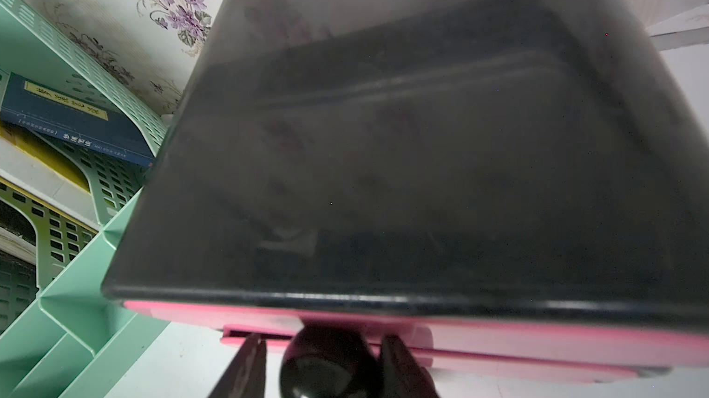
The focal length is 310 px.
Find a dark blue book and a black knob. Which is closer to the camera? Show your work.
Dark blue book: at (36, 108), depth ≈ 34.4 cm
Black knob: at (330, 375), depth ≈ 8.0 cm
Compare the depths: 8.0 < 34.4
Closer: black knob
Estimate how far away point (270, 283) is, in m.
0.083
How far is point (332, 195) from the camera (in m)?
0.087
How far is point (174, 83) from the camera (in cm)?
49.3
